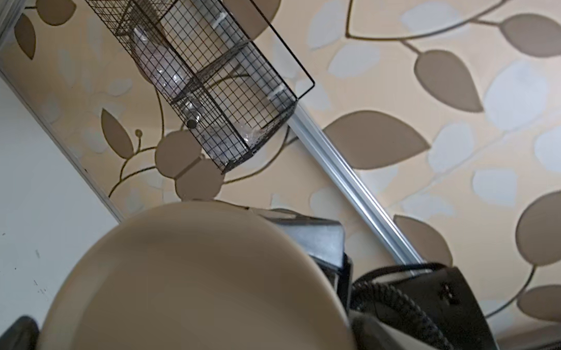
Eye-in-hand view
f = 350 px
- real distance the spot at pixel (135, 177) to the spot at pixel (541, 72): 666mm
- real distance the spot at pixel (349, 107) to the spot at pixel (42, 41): 610mm
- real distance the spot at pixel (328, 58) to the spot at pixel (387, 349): 500mm
